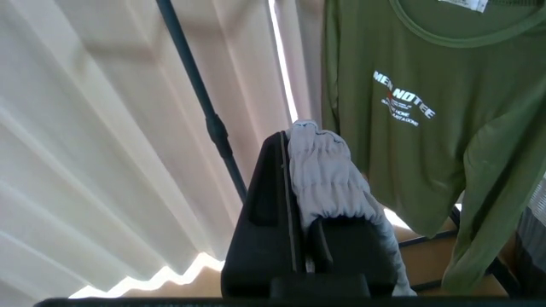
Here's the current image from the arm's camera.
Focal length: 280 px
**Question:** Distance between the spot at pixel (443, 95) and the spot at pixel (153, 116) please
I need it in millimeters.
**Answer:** 638 mm

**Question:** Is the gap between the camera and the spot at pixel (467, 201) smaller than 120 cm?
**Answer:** yes

